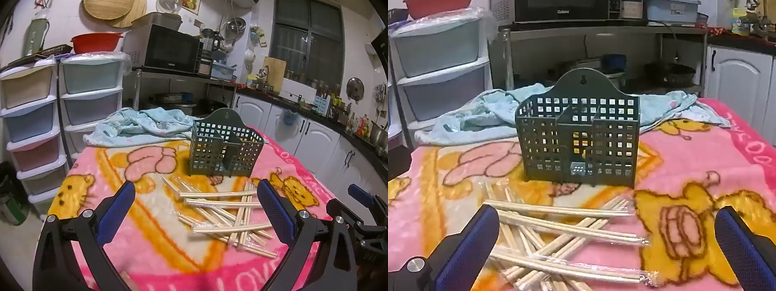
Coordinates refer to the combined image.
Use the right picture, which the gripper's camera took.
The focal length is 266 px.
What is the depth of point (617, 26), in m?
1.039
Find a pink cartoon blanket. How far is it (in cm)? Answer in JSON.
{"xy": [748, 197], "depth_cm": 35.4}
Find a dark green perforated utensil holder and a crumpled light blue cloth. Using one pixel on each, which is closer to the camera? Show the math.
Dark green perforated utensil holder: pixel (578, 139), depth ≈ 37.1 cm
Crumpled light blue cloth: pixel (489, 110), depth ≈ 59.0 cm
Comparison: 37.1 < 59.0
Answer: dark green perforated utensil holder
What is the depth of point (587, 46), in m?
1.400
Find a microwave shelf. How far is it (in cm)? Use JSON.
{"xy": [581, 33], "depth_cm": 94.5}
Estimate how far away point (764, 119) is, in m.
1.298
